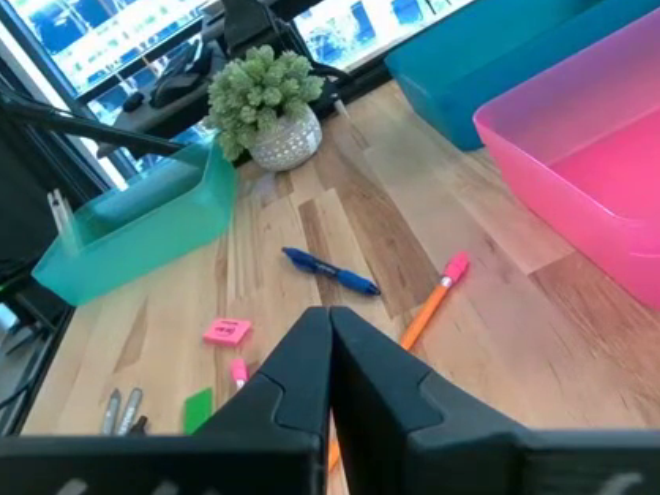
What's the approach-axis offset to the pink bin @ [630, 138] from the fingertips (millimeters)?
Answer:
268 mm
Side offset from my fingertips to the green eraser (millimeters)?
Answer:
left by 75 mm
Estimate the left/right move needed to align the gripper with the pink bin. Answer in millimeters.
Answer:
right by 233 mm
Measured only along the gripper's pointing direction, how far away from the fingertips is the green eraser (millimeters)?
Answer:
214 mm
